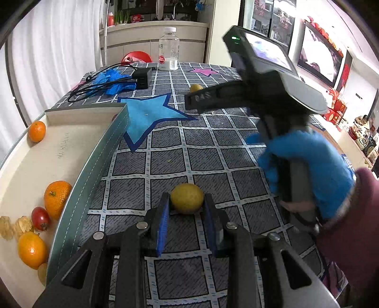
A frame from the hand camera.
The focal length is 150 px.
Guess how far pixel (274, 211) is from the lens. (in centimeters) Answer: 12.3 centimeters
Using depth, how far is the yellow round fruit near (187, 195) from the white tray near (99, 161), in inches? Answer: 3.7 inches
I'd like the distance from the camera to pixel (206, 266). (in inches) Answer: 3.6 inches
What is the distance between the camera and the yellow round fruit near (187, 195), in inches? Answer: 4.2 inches
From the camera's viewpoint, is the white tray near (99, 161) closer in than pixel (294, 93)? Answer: nope
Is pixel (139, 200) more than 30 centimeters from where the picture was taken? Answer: nope
